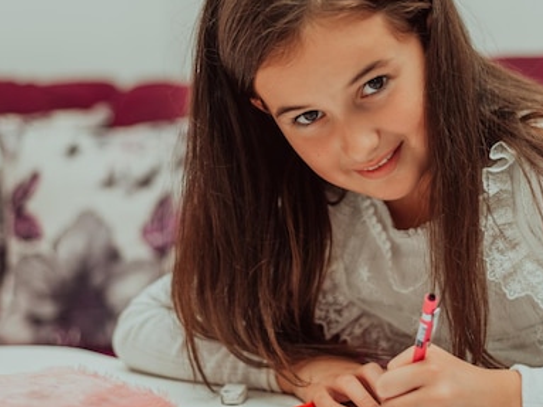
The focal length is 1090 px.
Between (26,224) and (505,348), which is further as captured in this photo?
(26,224)

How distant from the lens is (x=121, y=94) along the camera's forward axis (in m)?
2.10

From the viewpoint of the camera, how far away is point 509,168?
1123mm

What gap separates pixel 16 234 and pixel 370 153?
0.92 m

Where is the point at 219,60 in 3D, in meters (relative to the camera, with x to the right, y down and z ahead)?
(-0.06, -0.16, 1.18)

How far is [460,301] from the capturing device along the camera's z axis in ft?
3.54

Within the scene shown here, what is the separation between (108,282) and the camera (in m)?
1.76

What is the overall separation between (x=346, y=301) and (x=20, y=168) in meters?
0.79

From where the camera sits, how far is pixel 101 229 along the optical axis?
1781 mm

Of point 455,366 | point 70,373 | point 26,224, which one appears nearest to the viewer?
point 455,366

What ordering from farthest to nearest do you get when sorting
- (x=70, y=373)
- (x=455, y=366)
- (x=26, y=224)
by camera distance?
(x=26, y=224) > (x=70, y=373) > (x=455, y=366)

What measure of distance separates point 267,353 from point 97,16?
138 centimetres

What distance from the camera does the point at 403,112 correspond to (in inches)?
41.6

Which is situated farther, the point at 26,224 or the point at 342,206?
the point at 26,224

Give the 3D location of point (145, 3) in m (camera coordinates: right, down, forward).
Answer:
(-0.28, -0.45, 2.44)

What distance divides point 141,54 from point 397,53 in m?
1.49

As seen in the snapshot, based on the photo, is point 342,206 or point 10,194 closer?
point 342,206

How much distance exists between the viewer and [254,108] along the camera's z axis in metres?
1.23

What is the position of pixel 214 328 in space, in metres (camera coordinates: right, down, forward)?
(-0.06, 0.14, 1.25)

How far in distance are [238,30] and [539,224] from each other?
1.18 ft

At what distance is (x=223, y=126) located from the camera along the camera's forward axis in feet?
4.04

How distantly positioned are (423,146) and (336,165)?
0.09m

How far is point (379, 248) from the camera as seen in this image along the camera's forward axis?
126cm
